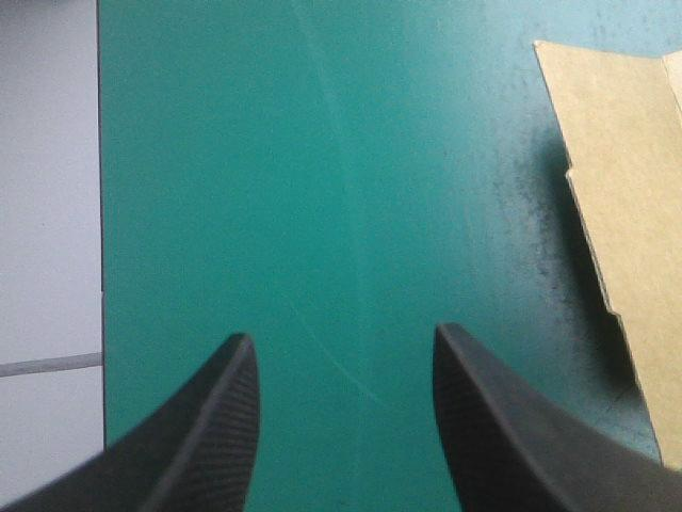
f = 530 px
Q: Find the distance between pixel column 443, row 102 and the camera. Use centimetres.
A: 32.8
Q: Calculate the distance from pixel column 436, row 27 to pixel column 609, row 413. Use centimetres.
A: 24.5
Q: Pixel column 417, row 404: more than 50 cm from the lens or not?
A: no
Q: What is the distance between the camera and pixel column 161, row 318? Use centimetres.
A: 37.6
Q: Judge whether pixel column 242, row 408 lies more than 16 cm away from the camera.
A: no
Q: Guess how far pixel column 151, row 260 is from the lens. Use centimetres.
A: 38.7
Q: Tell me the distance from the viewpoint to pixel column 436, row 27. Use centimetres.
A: 33.8
